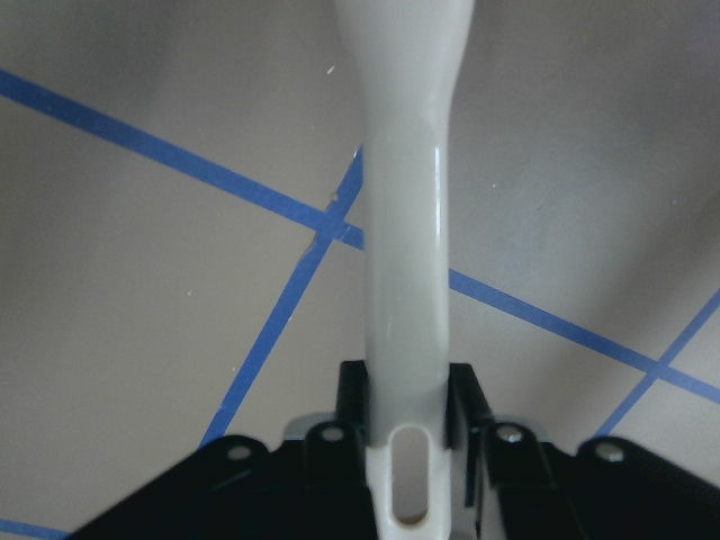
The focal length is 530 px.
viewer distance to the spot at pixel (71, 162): 8.7 inches.
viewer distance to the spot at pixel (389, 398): 5.7 inches.
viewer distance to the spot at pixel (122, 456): 11.4 inches.
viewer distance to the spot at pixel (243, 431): 11.7 inches.
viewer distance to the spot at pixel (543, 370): 12.5 inches.
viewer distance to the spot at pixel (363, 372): 5.8 inches.
